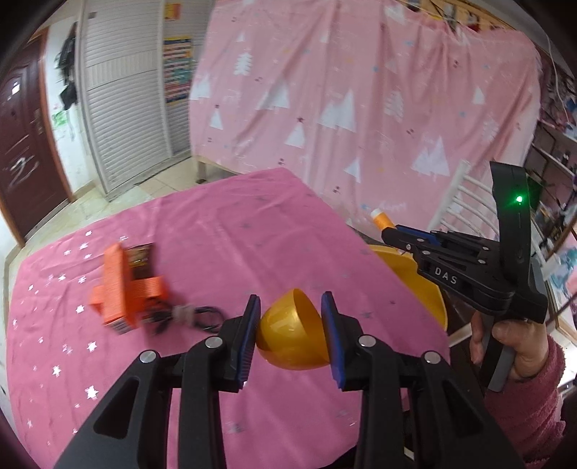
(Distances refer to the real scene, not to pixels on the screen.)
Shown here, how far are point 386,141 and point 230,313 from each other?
1.037 meters

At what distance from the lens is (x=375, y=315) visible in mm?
208

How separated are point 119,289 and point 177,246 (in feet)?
0.355

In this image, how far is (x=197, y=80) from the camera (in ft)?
3.668

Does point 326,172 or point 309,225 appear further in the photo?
point 326,172

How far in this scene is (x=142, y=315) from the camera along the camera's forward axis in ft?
0.508

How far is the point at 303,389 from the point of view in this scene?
0.152 meters

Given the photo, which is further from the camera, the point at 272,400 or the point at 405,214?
the point at 405,214

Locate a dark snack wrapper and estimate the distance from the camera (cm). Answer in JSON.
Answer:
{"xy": [139, 258], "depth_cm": 21.0}

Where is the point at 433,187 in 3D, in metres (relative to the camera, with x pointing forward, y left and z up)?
(0.912, -0.719, 0.295)

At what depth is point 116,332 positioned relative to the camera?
0.133 meters

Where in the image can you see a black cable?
(188, 314)

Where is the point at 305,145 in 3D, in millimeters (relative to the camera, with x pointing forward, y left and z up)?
(1086, -81, 529)

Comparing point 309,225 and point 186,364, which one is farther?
point 309,225

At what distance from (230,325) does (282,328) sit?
0.022m

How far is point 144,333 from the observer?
0.165 meters

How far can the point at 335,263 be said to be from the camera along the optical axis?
25.3cm

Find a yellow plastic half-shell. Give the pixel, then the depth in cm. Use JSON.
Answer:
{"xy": [292, 337], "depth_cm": 8.8}

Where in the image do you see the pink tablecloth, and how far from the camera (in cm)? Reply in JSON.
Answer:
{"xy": [216, 231], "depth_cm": 27.0}

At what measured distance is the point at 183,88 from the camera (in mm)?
1535

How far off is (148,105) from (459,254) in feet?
7.110
